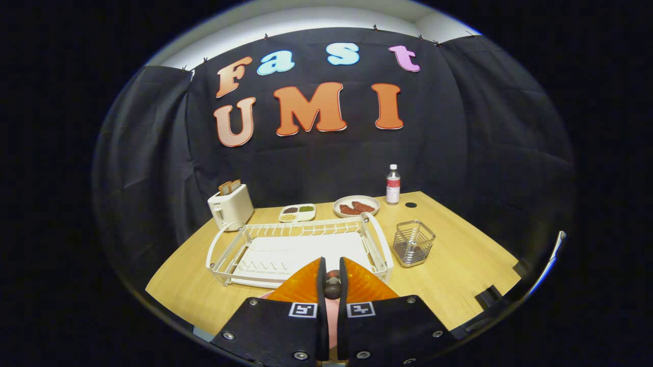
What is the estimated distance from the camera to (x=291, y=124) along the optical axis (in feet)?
2.421

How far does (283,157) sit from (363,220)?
554 millimetres

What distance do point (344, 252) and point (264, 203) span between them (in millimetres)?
626

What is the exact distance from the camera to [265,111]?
70.8 centimetres

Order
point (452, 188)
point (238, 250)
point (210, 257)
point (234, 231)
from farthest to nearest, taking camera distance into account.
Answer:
point (452, 188) → point (234, 231) → point (238, 250) → point (210, 257)

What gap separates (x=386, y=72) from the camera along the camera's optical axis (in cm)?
63.7

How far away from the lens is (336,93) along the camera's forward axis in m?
0.688

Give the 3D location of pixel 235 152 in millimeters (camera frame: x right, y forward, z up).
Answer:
(-514, 781, 235)

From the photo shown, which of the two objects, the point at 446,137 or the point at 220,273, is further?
the point at 446,137

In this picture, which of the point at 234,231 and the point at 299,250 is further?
the point at 234,231

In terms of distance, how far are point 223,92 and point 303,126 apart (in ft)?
1.908

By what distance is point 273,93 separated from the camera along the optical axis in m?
0.672

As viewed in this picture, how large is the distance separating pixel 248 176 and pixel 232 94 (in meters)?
0.560

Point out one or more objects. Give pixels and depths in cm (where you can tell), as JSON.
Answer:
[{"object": "metal wire basket", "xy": [413, 243]}, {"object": "small divided dish", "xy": [297, 212], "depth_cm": 67.6}, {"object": "white toaster", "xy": [230, 205], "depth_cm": 53.2}, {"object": "white wire dish rack", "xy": [224, 255]}, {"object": "pink plate", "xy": [331, 318]}, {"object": "bottle", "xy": [393, 184], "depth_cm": 64.5}]

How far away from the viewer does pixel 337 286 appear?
9.4 centimetres

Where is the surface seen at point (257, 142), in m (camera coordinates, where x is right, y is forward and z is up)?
(-0.373, 0.767, 0.279)

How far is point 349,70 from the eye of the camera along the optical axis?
2.097 feet

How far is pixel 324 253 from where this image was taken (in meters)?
0.431
